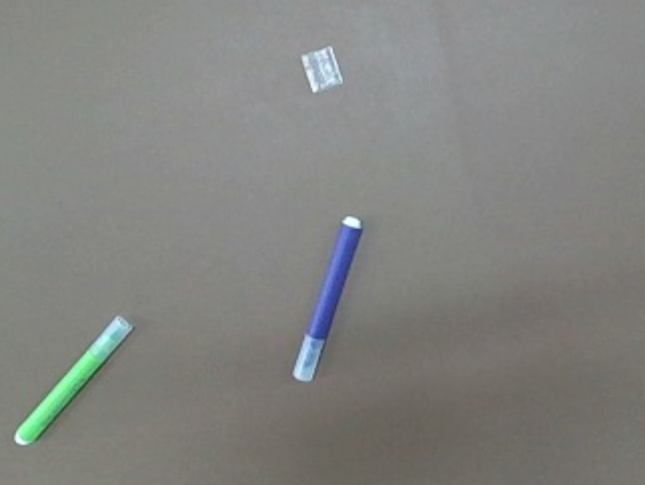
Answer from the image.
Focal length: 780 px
Operator: Are the camera and the point at 517,479 separated by more than 100 cm? (yes/no)
Robot: no
Operator: Give the depth of the point at 471,247 relative to the camera. In cm, please.
Robot: 59.1 cm
Operator: How much distance separates the camera from the point at 199,205? In cm, please.
Robot: 61.0 cm
Operator: Range to the point at 325,317? In cm, please.
Robot: 60.7 cm
Operator: Is the point at 167,433 more than 100 cm from where the picture was taken? (yes/no)
Robot: no
Operator: what is distance of the point at 383,319 to the camera
In cm, please.
Robot: 60.4 cm
Operator: Let me know the depth of the point at 363,471. In cm, please.
Robot: 61.9 cm
